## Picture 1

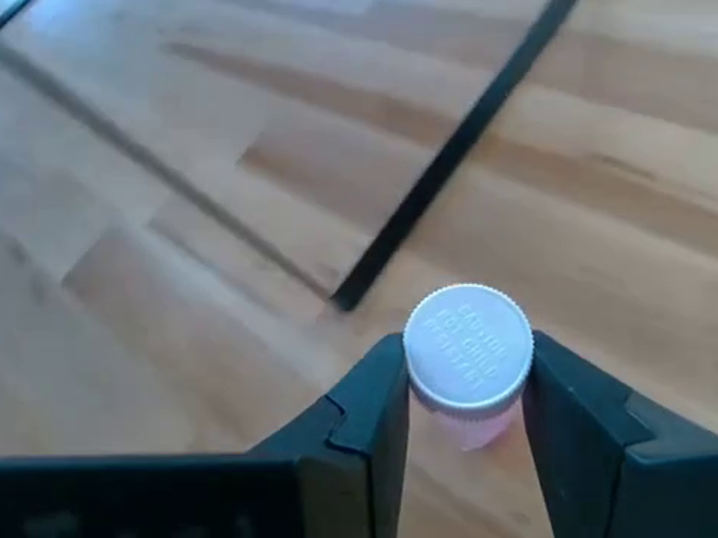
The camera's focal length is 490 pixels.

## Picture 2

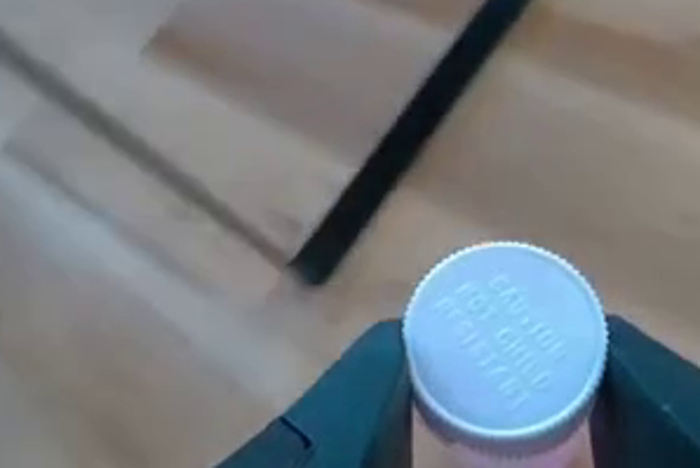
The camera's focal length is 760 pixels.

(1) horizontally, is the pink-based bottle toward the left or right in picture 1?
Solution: Right
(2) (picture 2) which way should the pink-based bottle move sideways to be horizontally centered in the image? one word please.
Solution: Left
